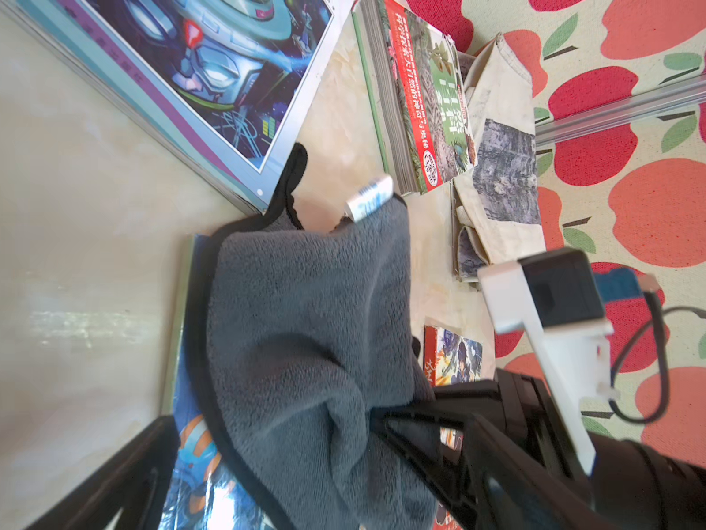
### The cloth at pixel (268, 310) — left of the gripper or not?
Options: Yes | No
Yes

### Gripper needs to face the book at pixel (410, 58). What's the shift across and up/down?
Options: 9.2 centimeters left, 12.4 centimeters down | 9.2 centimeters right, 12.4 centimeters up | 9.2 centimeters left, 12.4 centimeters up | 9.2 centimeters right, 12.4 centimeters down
9.2 centimeters right, 12.4 centimeters up

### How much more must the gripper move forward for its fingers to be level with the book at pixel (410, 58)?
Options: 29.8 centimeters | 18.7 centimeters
29.8 centimeters

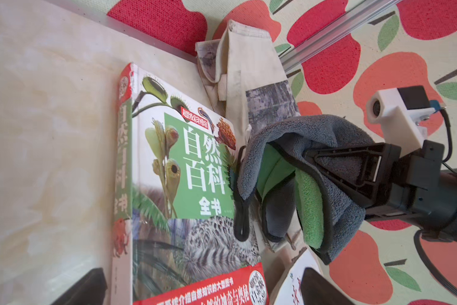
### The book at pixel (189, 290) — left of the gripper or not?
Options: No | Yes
Yes

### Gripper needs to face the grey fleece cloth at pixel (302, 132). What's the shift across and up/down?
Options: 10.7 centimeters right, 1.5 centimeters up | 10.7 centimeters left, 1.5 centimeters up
10.7 centimeters right, 1.5 centimeters up

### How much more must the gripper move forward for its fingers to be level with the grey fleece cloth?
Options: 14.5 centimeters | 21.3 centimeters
14.5 centimeters

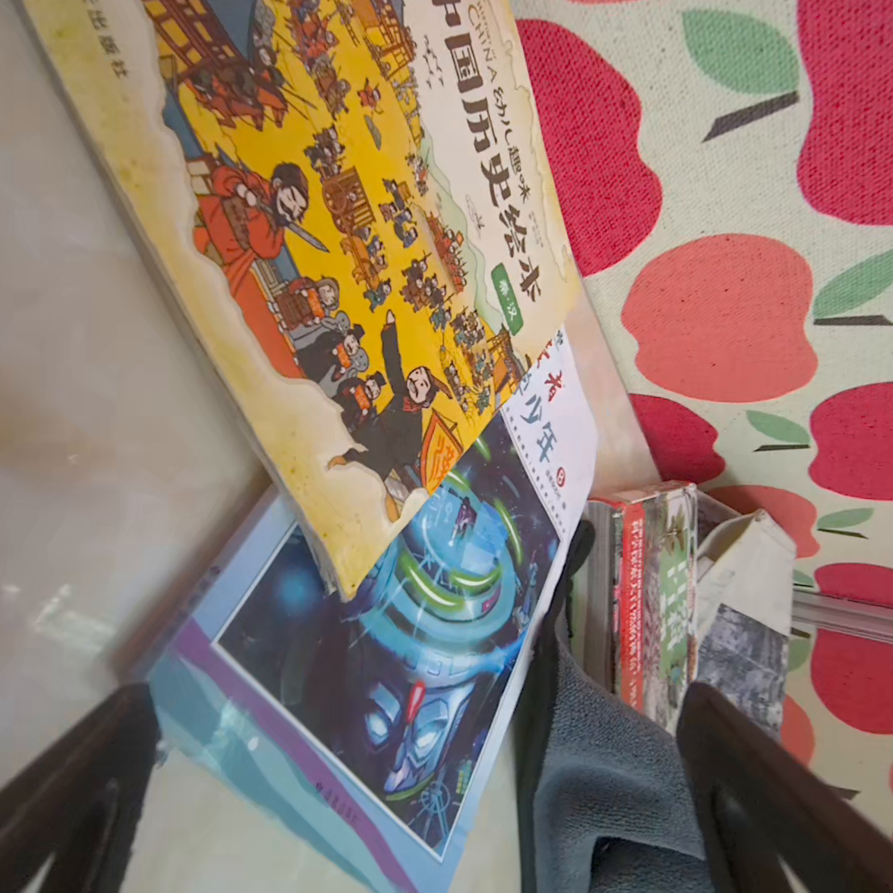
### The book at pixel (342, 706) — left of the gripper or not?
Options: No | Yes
Yes

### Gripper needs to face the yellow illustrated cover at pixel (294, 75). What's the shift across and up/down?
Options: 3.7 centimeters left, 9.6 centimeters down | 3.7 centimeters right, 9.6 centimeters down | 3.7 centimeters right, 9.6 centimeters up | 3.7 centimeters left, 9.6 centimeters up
3.7 centimeters left, 9.6 centimeters up

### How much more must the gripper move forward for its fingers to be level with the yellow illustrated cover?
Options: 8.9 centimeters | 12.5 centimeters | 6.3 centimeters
12.5 centimeters

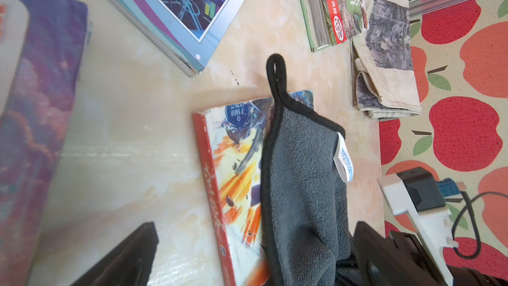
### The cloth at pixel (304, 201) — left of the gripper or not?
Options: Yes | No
No

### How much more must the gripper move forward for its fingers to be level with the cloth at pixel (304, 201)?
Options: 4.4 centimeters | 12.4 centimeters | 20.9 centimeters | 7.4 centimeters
7.4 centimeters

